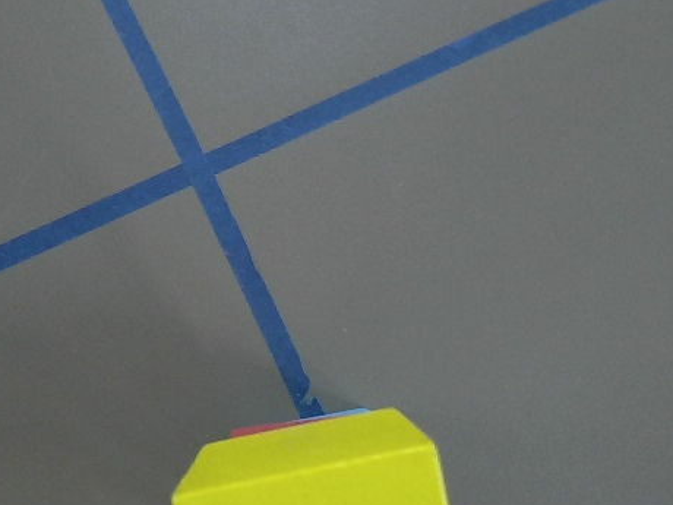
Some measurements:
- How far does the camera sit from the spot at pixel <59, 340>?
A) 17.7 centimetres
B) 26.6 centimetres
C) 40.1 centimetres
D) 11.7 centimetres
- B)
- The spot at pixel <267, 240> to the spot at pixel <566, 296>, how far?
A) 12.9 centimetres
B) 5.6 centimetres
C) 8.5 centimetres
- A)
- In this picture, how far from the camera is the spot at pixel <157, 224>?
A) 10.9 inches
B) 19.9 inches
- A)
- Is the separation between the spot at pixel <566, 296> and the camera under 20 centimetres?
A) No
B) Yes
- A)
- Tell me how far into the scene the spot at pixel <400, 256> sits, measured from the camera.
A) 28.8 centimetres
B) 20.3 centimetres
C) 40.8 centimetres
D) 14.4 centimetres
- A)
